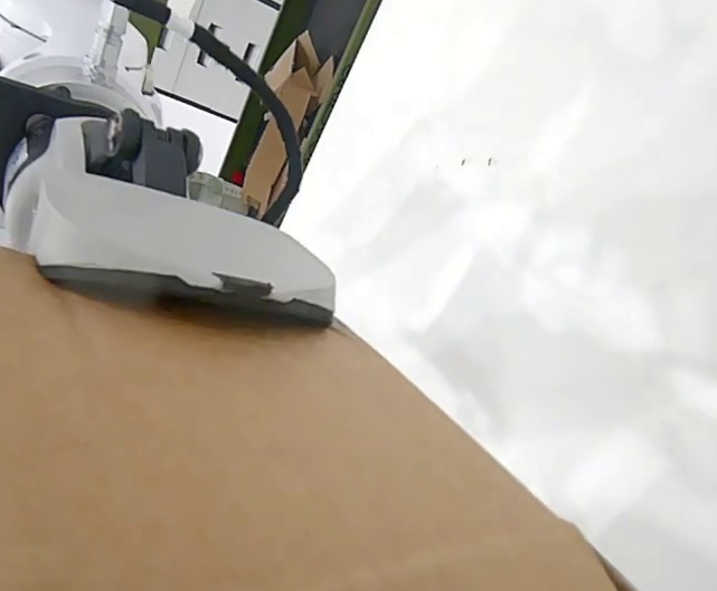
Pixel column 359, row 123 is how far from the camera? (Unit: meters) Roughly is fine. about 0.50 m
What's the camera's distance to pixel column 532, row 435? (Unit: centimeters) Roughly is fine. about 30 cm
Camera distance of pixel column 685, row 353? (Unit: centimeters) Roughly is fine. about 25 cm
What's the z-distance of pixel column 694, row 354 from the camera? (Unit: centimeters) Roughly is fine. about 25 cm
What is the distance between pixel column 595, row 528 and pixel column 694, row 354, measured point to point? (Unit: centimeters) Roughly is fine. about 9 cm
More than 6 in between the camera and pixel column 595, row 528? yes
